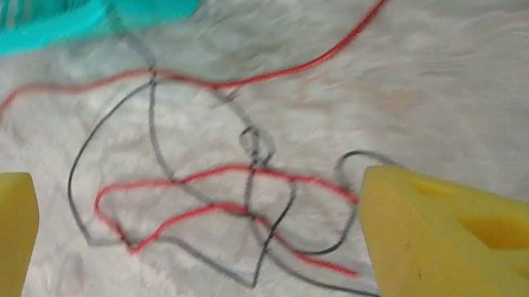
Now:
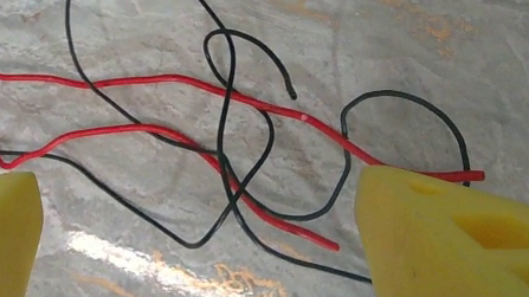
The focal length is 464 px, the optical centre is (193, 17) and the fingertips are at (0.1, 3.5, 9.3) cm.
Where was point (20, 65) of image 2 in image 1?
[134, 176]
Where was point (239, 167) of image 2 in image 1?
[284, 225]
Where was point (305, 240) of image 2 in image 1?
[336, 273]
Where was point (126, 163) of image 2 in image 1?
[211, 236]
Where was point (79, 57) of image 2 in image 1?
[170, 163]
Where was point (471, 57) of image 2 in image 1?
[419, 117]
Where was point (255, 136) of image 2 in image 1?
[290, 200]
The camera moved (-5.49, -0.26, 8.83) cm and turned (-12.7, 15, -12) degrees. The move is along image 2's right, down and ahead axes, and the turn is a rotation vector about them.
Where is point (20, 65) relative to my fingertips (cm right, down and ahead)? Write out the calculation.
In image 1: (134, 176)
Lens distortion: small
Corrected for the turn = (134, 176) rotated by (12.7, -15, 12) degrees = (-13, 47)
Parallax in x = -13 − 20 = -33 px
Pixels from centre = -13 − 193 = -206 px
Depth = (focal length × move right − pixels from centre × move ahead) ÷ parallax = (464 × (-5.49) − (-206) × 8.83) ÷ (-33) = (-2547.36 − (-1818.98)) ÷ (-33) = -728.38 ÷ (-33) = 22.1 cm
Right of the camera = (x − centre x) × depth ÷ focal length = (20 − 193) × 22.1 ÷ 464 = -8.2 cm
Down from the camera = (y − centre y) × depth ÷ focal length = (65 − 17) × 22.1 ÷ 464 = 2.3 cm
Offset = (right, down, depth) − fingertips = (-8.2, 2.3, 22.1) − (0.1, 3.5, 9.3) = (-8.3, -1.2, 12.8) cm
Is that point where the fingertips would close? no
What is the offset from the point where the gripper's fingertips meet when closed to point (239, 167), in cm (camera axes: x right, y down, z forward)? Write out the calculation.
In image 1: (284, 225)
Lens distortion: small
Corrected for the turn = (284, 225) rotated by (12.7, -15, 12) degrees = (128, 111)
Parallax in x = 128 − 239 = -111 px
Pixels from centre = 128 − 193 = -65 px
Depth = (focal length × move right − pixels from centre × move ahead) ÷ parallax = (464 × (-5.49) − (-65) × 8.83) ÷ (-111) = (-2547.36 − (-573.95)) ÷ (-111) = -1973.41 ÷ (-111) = 17.8 cm
Right of the camera = (x − centre x) × depth ÷ focal length = (239 − 193) × 17.8 ÷ 464 = 1.8 cm
Down from the camera = (y − centre y) × depth ÷ focal length = (167 − 17) × 17.8 ÷ 464 = 5.8 cm
Offset = (right, down, depth) − fingertips = (1.8, 5.8, 17.8) − (0.1, 3.5, 9.3) = (1.7, 2.3, 8.5) cm
Is that point where the fingertips would close? no
